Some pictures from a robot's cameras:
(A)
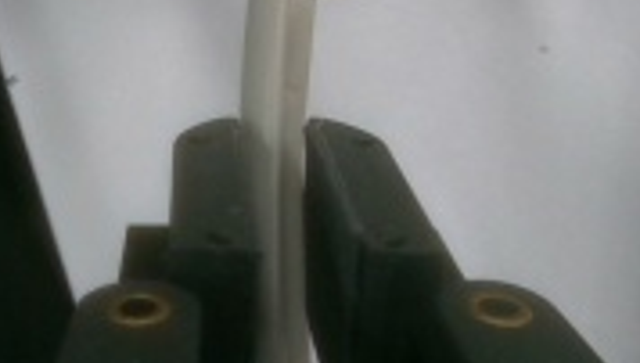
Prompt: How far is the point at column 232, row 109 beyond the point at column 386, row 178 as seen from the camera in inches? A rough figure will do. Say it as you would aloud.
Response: four inches

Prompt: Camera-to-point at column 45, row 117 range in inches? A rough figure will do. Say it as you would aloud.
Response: eight inches

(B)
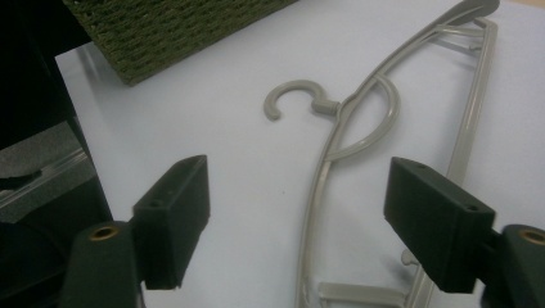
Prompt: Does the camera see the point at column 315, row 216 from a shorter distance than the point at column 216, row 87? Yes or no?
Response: yes

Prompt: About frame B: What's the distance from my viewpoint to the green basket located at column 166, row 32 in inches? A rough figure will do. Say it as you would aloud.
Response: fourteen inches

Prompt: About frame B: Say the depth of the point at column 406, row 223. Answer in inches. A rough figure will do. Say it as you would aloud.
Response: four inches

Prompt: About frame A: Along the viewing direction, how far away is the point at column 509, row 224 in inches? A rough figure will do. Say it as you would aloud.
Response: seven inches

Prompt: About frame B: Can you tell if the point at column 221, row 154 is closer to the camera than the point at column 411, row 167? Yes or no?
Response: no

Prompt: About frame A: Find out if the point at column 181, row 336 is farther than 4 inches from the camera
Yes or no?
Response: no

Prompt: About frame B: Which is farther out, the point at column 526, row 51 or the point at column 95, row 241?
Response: the point at column 526, row 51

